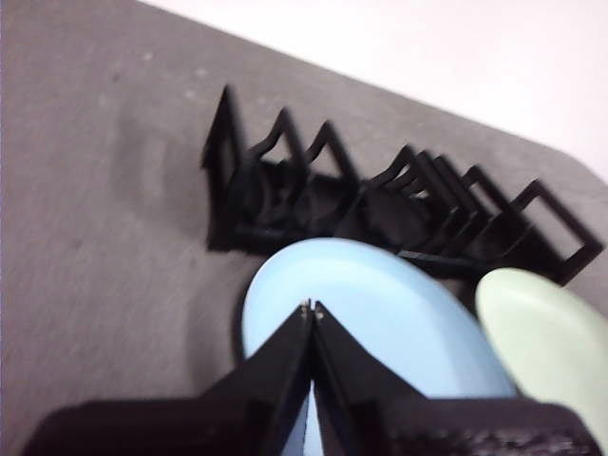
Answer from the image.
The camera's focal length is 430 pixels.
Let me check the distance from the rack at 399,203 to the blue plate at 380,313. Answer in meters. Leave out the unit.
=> 0.138
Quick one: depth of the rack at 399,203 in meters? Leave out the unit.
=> 0.440
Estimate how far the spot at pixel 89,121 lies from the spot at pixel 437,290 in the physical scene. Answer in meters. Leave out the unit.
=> 0.328
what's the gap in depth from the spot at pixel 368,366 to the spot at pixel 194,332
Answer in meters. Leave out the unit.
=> 0.170
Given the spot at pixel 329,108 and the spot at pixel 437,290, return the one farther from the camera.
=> spot at pixel 329,108
